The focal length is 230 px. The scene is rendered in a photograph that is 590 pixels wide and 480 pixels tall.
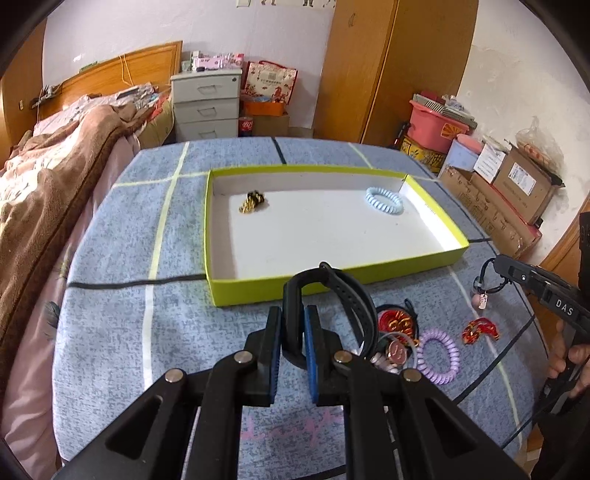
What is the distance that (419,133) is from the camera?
34.73 inches

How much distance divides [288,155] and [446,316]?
0.312 m

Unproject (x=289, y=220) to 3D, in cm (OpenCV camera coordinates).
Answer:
(-0.3, -3.5, 23.4)

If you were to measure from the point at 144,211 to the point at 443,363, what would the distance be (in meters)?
0.337

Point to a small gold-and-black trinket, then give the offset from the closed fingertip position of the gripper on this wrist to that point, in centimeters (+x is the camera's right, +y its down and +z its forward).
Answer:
[253, 201], offset (-4.0, -9.0, 10.2)

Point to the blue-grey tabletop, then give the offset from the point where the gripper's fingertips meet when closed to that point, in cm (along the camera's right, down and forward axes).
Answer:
(111,332), offset (-13.6, 2.5, -0.7)

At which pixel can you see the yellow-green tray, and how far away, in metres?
[332,237], 0.225 metres

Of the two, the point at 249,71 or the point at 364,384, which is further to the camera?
the point at 249,71

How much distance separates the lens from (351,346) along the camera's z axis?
0.155m

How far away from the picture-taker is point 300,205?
25.2 cm

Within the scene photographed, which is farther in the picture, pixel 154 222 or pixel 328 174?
pixel 328 174

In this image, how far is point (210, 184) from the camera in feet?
0.713

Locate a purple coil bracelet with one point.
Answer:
[438, 356]

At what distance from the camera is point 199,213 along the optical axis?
22.3cm

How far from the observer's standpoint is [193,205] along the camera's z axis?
9.10 inches

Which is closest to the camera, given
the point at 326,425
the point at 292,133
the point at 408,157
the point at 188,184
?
the point at 326,425

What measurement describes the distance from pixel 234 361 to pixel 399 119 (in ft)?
4.148

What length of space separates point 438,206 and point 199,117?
1.294m

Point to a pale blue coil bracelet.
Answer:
(384, 199)

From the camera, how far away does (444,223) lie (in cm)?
24.3

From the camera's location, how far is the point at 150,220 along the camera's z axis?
20.5 cm

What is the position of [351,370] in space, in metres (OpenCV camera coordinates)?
(0.021, 0.040, 0.069)

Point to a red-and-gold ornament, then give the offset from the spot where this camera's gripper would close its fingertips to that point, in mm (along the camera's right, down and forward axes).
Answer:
(396,322), offset (84, 19, 30)
